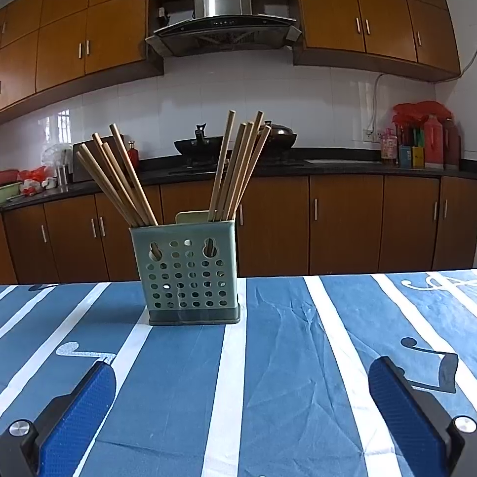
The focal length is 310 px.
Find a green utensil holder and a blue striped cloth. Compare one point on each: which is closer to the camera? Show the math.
Green utensil holder: at (187, 266), depth: about 38.2 cm
Blue striped cloth: at (242, 462), depth: about 21.1 cm
Compare the depths: 21.1 < 38.2
Answer: blue striped cloth
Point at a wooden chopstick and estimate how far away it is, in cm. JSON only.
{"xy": [145, 208], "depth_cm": 34.4}
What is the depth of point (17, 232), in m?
1.555
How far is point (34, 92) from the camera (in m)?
1.396
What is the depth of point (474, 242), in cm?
154.4
